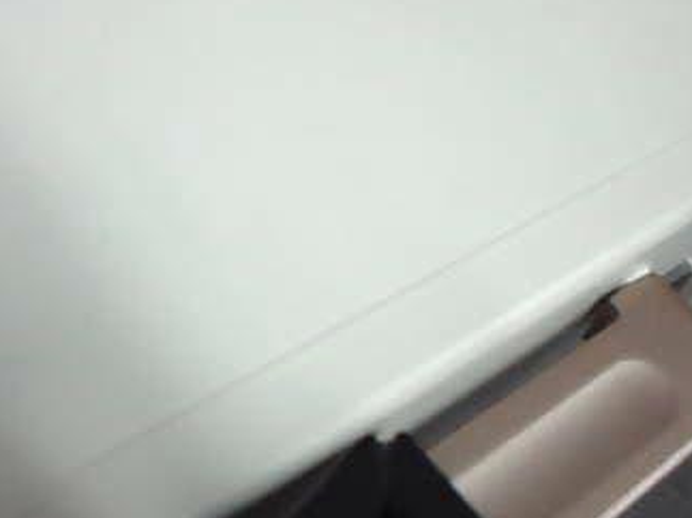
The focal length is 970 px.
Relative to the camera, the handle at pixel 609,427 sits at a depth of 14 centimetres.
The camera is separated from the spot at 69,283 by 12 centimetres.
The camera sees the spot at 140,232 at a depth of 13 centimetres.
The depth at the spot at 465,172 is 14 centimetres.
In this image, the depth of the spot at 656,161 is roughly 15 centimetres.
